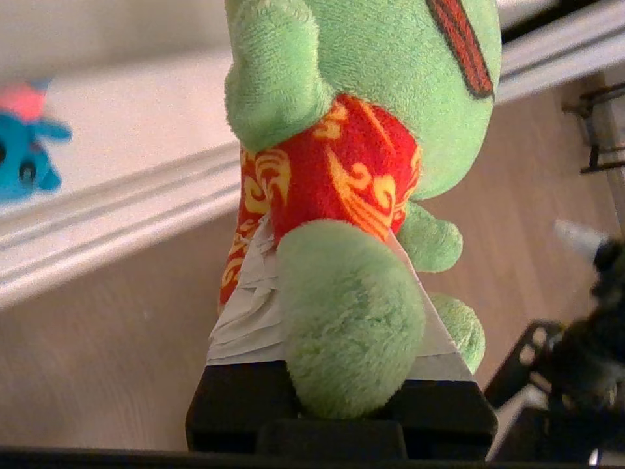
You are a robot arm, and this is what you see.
(1) Which is further off, the spot at [466, 216] or the spot at [155, 354]?
Solution: spot at [466, 216]
(2) Distance of the spot at [51, 306] from the lens in centimeters? No need to be exact. Number only.
Solution: 59
(3) Estimate the true distance between the spot at [129, 394] and the spot at [174, 314]. Answer in centimeters. No need to be exact. Number only.
Solution: 14
